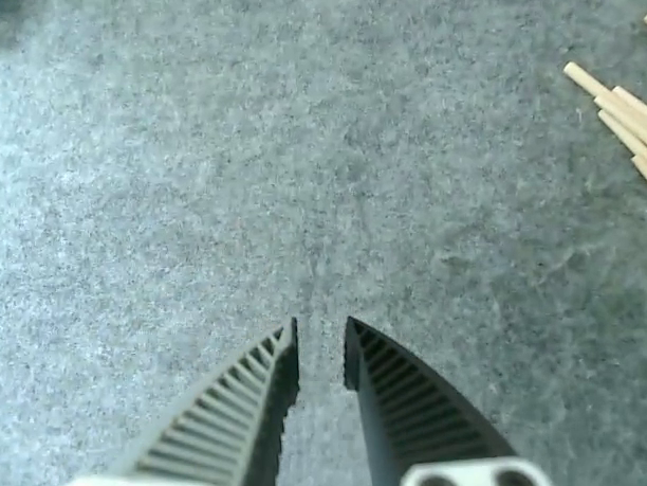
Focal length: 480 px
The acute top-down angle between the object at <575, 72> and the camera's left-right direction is 53°.
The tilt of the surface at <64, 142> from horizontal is 0°.
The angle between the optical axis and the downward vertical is 19°.
